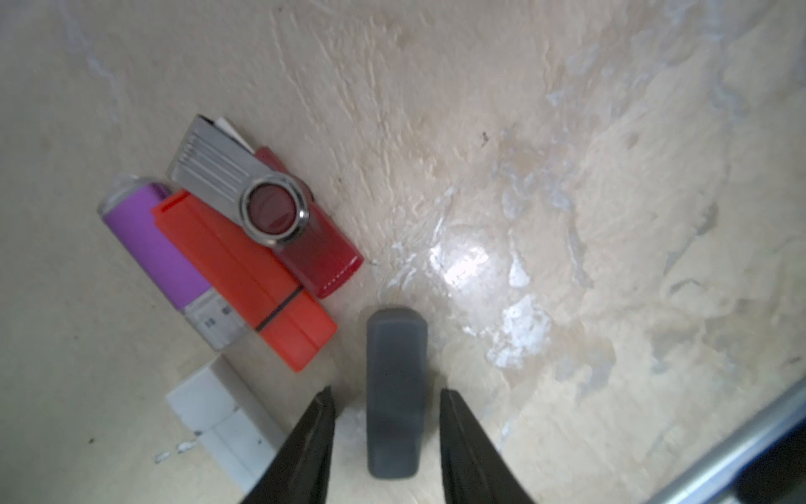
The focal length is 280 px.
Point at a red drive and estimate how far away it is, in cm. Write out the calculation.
Position in the image: (244, 184)
Endpoints: (245, 232), (291, 175)
Size in pixels = sqrt((291 - 245)**2 + (232 - 175)**2) = 73 px
Real size ~ 1.8 cm
Depth = focal length * real size / size in pixels = 280 * 1.8 / 73 = 6.9 cm
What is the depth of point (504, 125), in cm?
8.0
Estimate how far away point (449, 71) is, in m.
0.077
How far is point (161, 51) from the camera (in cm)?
7.2
